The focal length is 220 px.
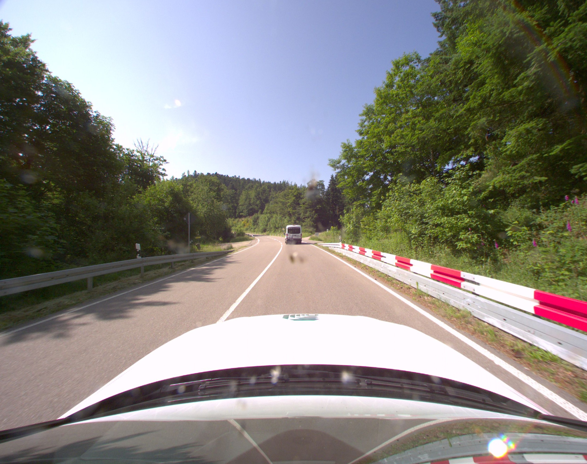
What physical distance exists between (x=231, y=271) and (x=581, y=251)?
382 inches

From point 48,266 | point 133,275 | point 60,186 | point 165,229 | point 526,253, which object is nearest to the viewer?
point 526,253

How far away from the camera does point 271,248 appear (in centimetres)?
2088

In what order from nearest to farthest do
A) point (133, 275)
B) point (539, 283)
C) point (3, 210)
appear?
1. point (539, 283)
2. point (3, 210)
3. point (133, 275)

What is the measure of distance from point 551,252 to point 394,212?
7.96 m

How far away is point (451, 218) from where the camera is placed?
7.61 meters

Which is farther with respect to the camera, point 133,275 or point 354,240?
point 354,240

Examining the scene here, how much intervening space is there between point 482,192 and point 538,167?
1348mm

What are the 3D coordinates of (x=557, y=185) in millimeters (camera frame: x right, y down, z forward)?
(7594, -1295, 6419)

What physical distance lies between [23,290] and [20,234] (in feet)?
11.8

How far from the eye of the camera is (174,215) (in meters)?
23.1

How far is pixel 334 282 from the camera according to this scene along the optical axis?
645 cm

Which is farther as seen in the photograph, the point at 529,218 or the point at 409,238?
the point at 409,238

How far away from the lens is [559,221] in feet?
18.7

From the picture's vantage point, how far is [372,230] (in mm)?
14953

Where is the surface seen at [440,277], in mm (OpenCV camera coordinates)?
(3028, 982, 4653)

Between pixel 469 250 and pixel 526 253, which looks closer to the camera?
pixel 526 253

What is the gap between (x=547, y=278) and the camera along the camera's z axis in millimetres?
4364

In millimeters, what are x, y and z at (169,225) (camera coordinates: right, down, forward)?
(-13541, -508, 23163)

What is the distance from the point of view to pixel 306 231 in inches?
3044

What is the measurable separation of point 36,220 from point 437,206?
13.2 m

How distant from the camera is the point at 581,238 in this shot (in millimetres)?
4995

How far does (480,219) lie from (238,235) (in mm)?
61035
